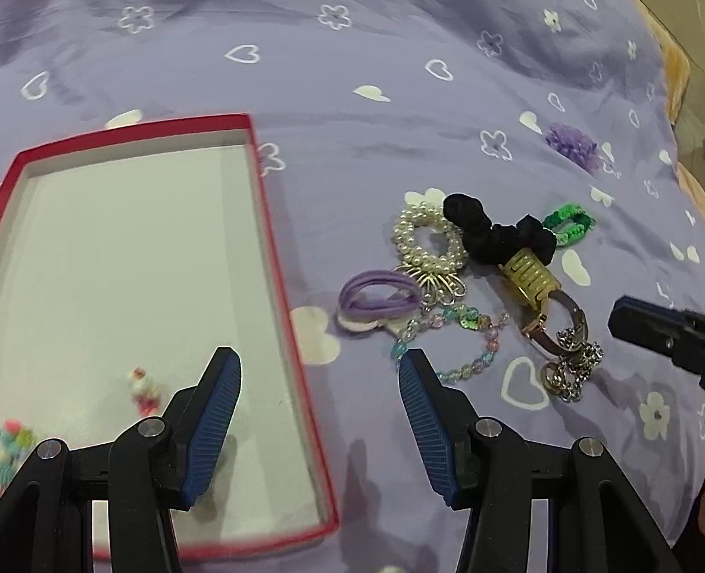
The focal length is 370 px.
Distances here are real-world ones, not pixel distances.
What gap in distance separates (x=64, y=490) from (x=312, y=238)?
210 millimetres

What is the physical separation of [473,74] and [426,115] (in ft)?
0.55

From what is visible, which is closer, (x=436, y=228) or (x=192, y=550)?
(x=192, y=550)

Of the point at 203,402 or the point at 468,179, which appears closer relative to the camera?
the point at 203,402

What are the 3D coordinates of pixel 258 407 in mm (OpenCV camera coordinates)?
(-47, 62, 176)

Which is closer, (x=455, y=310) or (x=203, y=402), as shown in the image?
(x=203, y=402)

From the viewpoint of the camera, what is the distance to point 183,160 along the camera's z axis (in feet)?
0.84

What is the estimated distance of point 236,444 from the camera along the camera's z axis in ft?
0.54

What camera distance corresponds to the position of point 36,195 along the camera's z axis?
208mm

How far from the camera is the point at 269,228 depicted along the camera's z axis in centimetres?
20.8

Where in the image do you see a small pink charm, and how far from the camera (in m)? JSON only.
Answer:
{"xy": [143, 391], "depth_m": 0.152}

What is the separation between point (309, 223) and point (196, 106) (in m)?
0.17

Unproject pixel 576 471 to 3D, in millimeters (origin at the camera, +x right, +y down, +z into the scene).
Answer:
(52, 42, 65)

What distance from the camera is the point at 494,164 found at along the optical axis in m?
0.33

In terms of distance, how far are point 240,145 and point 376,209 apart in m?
0.12

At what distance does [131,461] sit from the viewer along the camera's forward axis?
0.06 m

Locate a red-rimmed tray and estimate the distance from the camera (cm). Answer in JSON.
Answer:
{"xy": [197, 243], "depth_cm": 22.2}

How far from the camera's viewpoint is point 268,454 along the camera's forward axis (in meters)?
0.17

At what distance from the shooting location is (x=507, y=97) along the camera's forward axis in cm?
43.0
